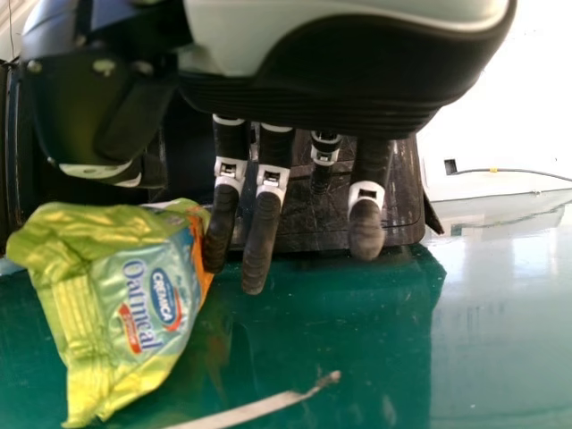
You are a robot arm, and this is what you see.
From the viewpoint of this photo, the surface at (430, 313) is 11.9 cm away.
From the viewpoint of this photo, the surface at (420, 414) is 6.2 cm away.
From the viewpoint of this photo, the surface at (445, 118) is 67.6 cm away.
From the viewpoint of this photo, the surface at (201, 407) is 7.5 cm away.
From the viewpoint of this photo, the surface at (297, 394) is 7.9 cm away.
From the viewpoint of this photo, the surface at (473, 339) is 9.1 cm away.
